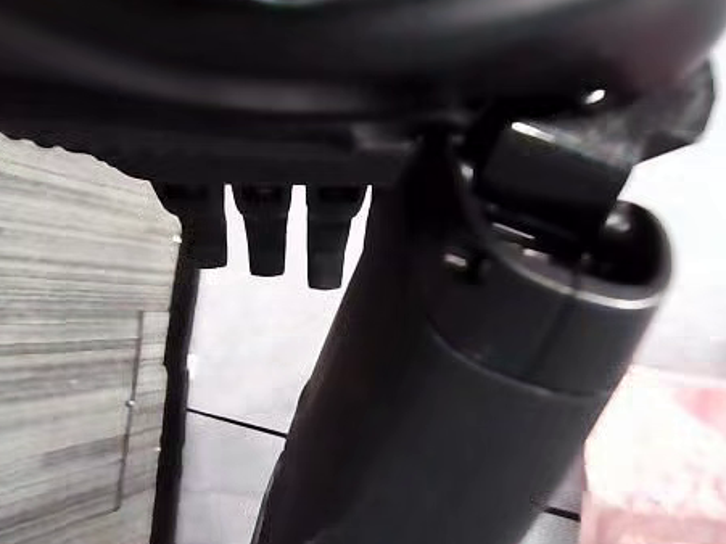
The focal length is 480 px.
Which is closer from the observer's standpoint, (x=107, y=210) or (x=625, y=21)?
(x=625, y=21)

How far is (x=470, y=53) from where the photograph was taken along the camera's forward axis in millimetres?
51

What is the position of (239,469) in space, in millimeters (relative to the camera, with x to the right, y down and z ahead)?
(-212, 338, 814)

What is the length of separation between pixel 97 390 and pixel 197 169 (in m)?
0.791

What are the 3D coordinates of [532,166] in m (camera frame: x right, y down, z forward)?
(0.019, -0.012, 0.055)

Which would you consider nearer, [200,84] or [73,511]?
[200,84]

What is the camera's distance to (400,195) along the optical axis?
6.8 cm

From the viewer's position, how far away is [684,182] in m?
0.537

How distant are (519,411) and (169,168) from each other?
59 millimetres

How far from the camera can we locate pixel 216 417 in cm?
84.2

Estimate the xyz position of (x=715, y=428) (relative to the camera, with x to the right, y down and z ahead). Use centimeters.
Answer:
(31.1, 13.9, 45.4)

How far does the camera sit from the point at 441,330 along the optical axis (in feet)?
0.201

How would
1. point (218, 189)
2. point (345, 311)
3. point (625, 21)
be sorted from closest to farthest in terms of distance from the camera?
1. point (625, 21)
2. point (345, 311)
3. point (218, 189)

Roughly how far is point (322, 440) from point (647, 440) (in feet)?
1.622

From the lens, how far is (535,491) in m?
0.070

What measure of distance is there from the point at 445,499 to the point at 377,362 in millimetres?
22

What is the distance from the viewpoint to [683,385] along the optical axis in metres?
0.466

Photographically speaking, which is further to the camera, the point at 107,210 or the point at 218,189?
the point at 107,210

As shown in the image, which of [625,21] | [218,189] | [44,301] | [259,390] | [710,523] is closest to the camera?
[625,21]

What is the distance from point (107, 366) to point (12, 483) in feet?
0.638

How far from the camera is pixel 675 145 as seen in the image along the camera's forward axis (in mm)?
67

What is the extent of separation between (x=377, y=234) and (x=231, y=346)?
0.812 metres

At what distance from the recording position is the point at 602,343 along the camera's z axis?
0.057m
